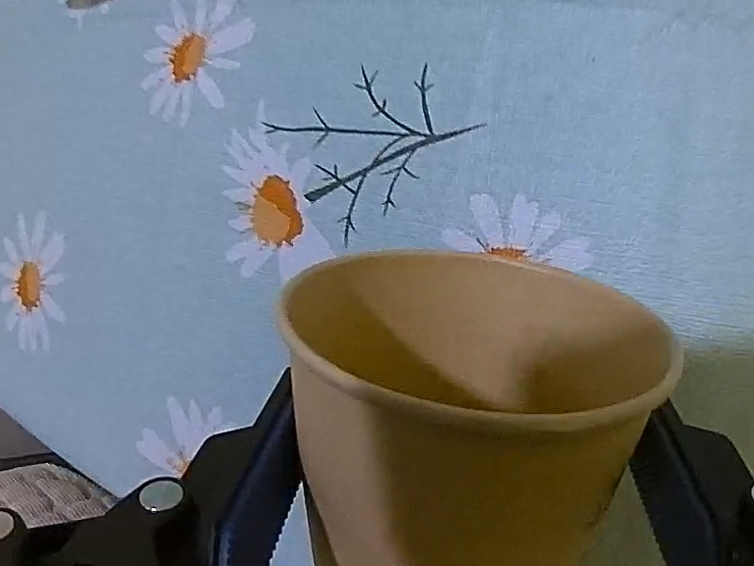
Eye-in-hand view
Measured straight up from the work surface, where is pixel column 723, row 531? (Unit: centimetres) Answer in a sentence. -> Its height is 7 cm.
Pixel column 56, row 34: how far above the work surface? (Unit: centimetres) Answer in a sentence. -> It's 0 cm up.
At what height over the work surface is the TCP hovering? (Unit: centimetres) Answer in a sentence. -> The tips are 3 cm up.
